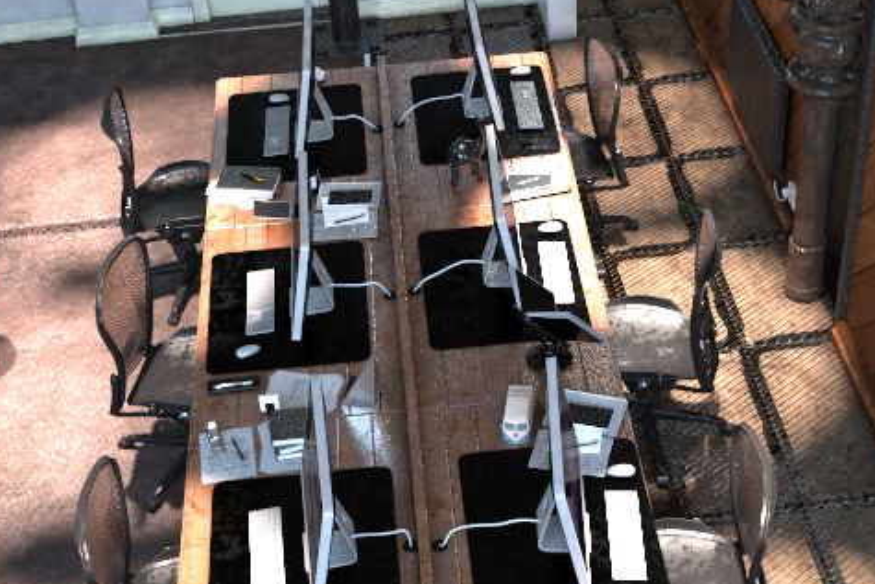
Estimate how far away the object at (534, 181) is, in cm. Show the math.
Endpoints: (504, 183), (572, 172)
Real size ~ 32.3 cm
Apparent size = sqrt((572 - 504)**2 + (183 - 172)**2) = 69 px
Focal length ~ 1630 px
Distance = focal length * real size / apparent size = 1630 * 32.3 / 69 = 763.0 cm
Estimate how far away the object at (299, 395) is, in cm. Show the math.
Endpoints: (266, 387), (342, 396)
Real size ~ 31.2 cm
Apparent size = sqrt((342 - 266)**2 + (396 - 387)**2) = 77 px
Distance = focal length * real size / apparent size = 1630 * 31.2 / 77 = 660.5 cm
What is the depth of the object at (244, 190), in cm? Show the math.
Endpoints: (207, 187), (277, 187)
Real size ~ 33.4 cm
Apparent size = 277 - 207 = 70 px
Distance = focal length * real size / apparent size = 1630 * 33.4 / 70 = 777.7 cm
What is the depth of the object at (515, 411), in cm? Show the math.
Endpoints: (519, 384), (515, 446)
Real size ~ 24.2 cm
Apparent size = sqrt((519 - 515)**2 + (446 - 384)**2) = 62 px
Distance = focal length * real size / apparent size = 1630 * 24.2 / 62 = 636.2 cm
